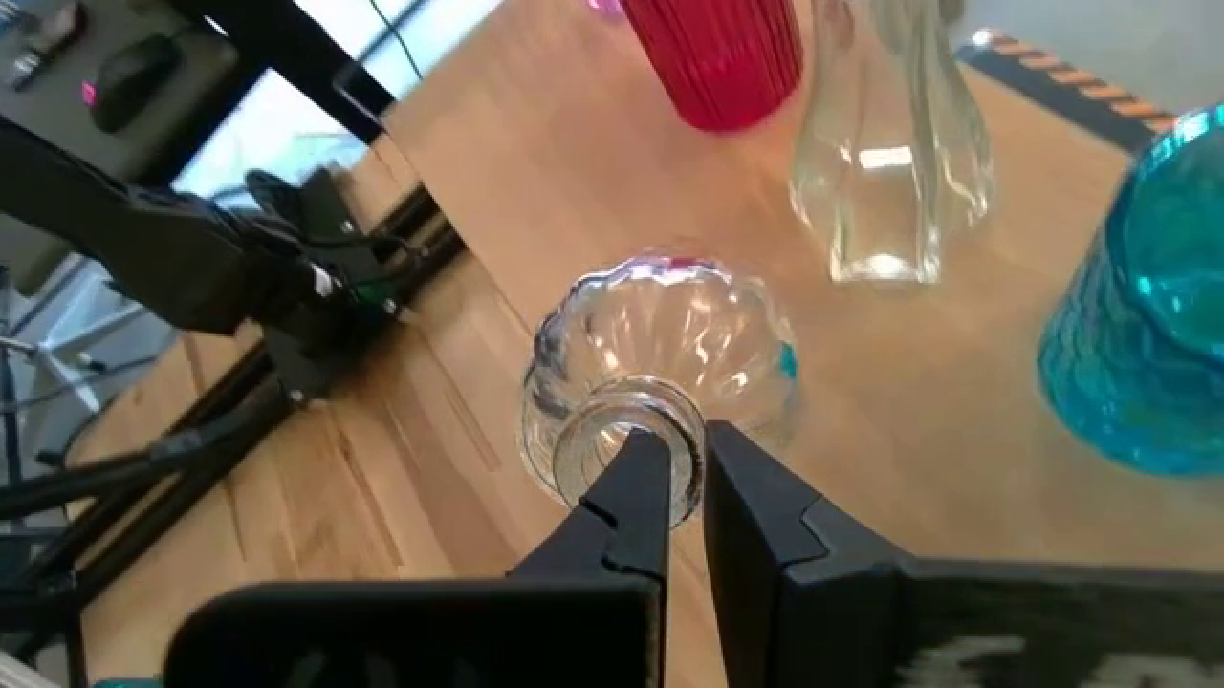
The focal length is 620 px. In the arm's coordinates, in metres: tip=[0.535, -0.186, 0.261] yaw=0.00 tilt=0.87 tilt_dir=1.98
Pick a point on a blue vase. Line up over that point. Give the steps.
Blue vase: at (1133, 341)
Going straight down, the gripper lands at: (802, 529)
Error right in the image ≈ 0.081 m
Error up in the image ≈ 0.025 m
Image right, in the arm's axes = (cos(yaw), sin(yaw)) = (cos(0.00), sin(0.00)) = (1.000, 0.000)
Image up, in the arm's axes = (-sin(yaw), cos(yaw)) = (0.000, 1.000)
Move = error right × image right + error up × image up = 0.081 × (1.000, 0.000) + 0.025 × (0.000, 1.000) = (0.081, 0.025) m
New position = tip + move = (0.535, -0.186) + (0.081, 0.025) = (0.616, -0.161) m
Distance to move = √(0.081² + 0.025²) = 0.085 m
Lined up to begin with (within 0.02 m)? 0.085 ≥ 0.02, so no
